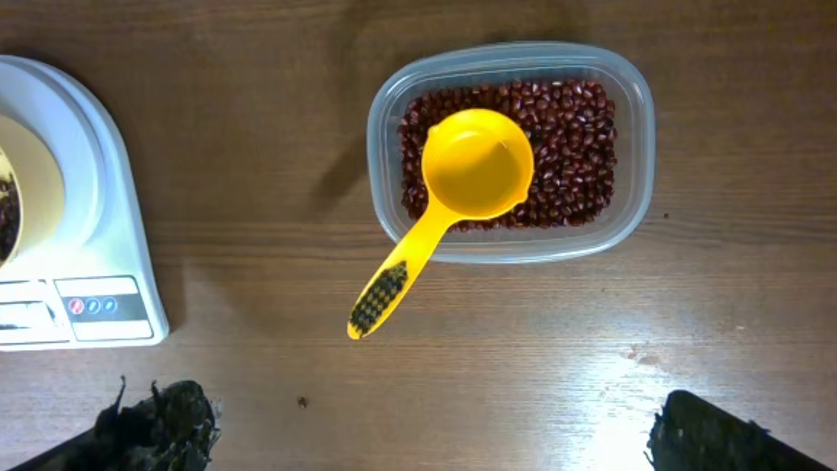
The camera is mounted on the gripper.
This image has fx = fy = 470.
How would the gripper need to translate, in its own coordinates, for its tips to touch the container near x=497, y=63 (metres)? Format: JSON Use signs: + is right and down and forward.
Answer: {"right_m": 0.031, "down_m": -0.051, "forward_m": 0.201}
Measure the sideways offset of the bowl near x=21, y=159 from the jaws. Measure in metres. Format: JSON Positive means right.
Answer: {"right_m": -0.262}
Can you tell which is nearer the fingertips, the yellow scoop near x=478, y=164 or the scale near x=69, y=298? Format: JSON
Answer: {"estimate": "yellow scoop"}
